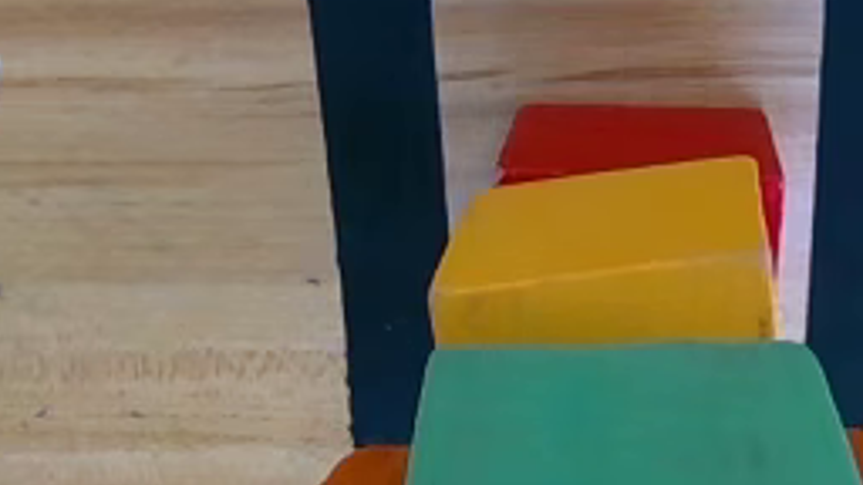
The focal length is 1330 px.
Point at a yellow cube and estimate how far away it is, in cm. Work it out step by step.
Position in the image: (635, 254)
Endpoints: (444, 259), (767, 248)
Apparent size = sqrt((767 - 444)^2 + (259 - 248)^2) = 323 px
Actual size: about 3.7 cm
Distance = focal length * actual size / apparent size = 1330 * 3.7 / 323 = 15.2 cm
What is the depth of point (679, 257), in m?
0.14
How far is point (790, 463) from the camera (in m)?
0.12
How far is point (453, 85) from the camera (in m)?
0.22
